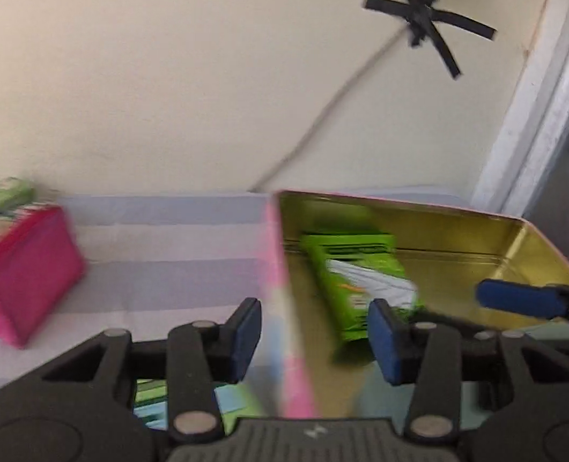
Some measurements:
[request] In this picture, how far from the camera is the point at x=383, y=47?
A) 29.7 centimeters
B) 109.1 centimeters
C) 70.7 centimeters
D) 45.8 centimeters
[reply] D
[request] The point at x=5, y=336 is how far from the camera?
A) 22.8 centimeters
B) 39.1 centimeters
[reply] A
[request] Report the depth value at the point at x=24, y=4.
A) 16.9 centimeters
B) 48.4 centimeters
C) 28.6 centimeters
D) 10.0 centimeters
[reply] C
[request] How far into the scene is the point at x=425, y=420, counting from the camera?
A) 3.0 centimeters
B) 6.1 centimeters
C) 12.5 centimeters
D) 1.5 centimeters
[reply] B
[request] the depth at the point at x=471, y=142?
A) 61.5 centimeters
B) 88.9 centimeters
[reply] A
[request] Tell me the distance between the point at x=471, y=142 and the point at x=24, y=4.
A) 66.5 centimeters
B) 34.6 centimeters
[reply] A
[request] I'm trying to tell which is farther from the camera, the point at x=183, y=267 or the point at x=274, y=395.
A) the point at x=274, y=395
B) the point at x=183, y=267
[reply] B
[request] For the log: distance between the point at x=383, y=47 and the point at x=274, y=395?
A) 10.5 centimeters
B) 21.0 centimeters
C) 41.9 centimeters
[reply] C
